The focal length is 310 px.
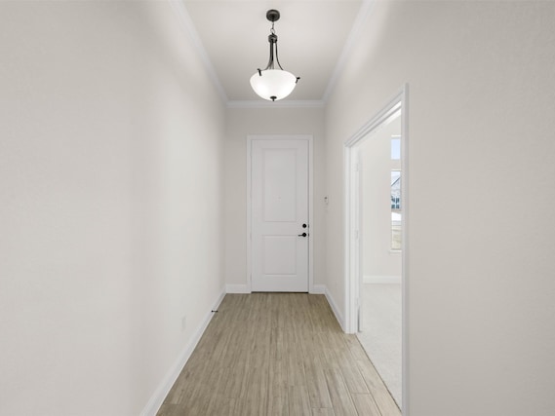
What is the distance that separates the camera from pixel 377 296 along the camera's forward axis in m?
4.50

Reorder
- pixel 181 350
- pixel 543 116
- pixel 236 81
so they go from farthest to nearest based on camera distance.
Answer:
pixel 236 81 → pixel 181 350 → pixel 543 116

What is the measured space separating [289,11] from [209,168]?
1775 mm

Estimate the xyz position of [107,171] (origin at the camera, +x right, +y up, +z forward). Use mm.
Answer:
(-764, 163, 1383)

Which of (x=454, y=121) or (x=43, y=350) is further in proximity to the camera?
(x=454, y=121)

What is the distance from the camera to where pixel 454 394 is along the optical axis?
1.25 meters

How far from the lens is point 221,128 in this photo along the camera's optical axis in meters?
4.25

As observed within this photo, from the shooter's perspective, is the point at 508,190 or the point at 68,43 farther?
the point at 68,43

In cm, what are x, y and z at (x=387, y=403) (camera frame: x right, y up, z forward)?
(72, -129, 204)

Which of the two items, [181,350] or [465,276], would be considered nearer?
[465,276]

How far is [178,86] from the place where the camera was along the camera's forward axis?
2.40m

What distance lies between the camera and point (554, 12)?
788mm

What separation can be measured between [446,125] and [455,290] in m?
0.67

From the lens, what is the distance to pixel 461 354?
3.92 ft

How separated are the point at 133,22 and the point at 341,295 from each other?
294 centimetres

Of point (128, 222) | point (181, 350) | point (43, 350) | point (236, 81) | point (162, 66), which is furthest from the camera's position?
point (236, 81)

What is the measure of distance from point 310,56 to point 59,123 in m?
2.65

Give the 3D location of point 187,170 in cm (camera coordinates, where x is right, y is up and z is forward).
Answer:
(-77, 33, 264)

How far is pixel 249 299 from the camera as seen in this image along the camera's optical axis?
422cm

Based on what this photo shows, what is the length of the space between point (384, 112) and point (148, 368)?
7.10 feet

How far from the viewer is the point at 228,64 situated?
10.8 feet

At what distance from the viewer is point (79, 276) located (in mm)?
1183

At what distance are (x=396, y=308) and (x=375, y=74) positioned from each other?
9.73 ft
